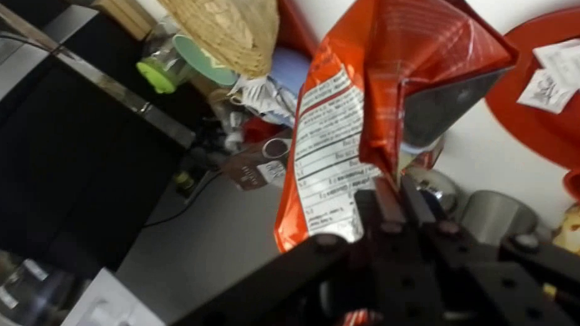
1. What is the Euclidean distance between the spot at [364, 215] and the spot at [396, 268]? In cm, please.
Straight line: 5 centimeters.
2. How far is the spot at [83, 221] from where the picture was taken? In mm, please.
It's about 912 millimeters away.
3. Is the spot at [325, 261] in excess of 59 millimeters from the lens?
Yes
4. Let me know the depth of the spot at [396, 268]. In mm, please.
Its depth is about 102 millimeters.
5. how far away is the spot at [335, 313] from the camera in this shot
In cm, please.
That's 12 centimeters.
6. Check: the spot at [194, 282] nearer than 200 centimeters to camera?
Yes
